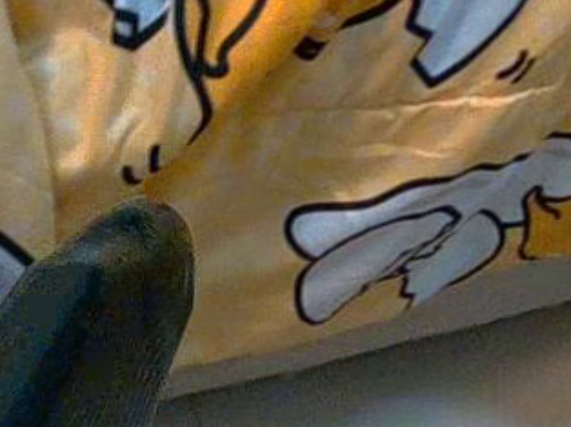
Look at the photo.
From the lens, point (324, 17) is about 361 mm away.
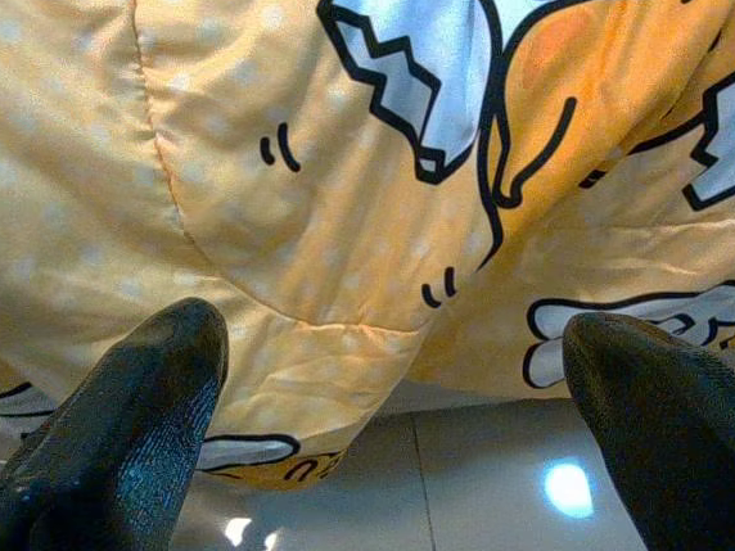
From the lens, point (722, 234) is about 324 mm away.
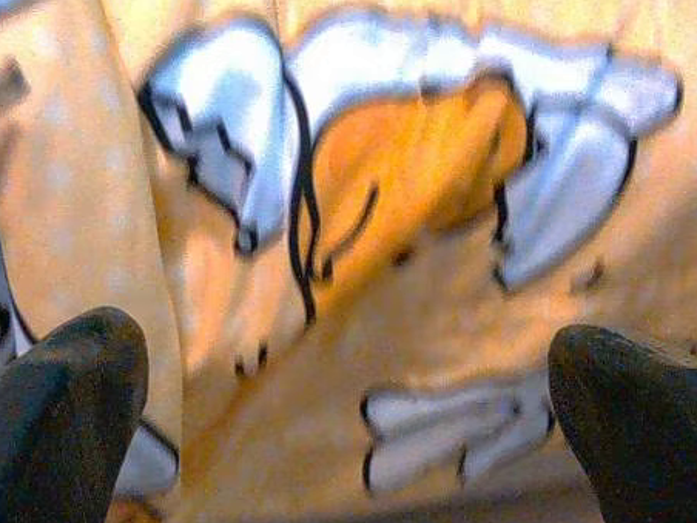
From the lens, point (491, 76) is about 344 mm away.
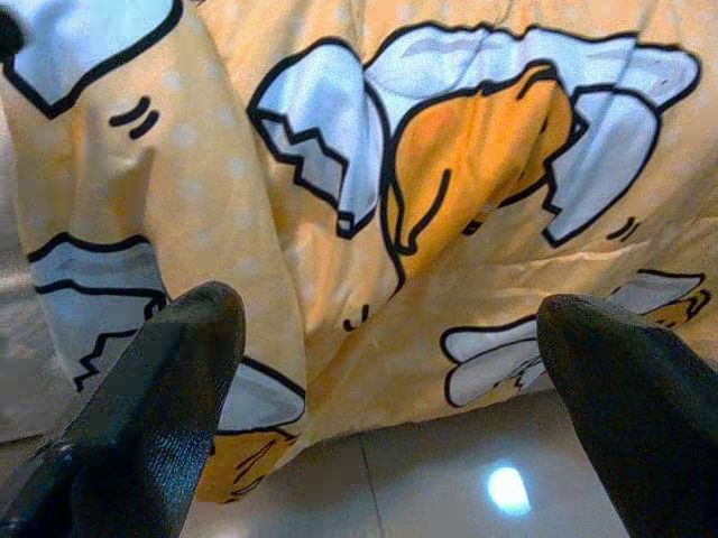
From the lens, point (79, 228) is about 262 mm away.
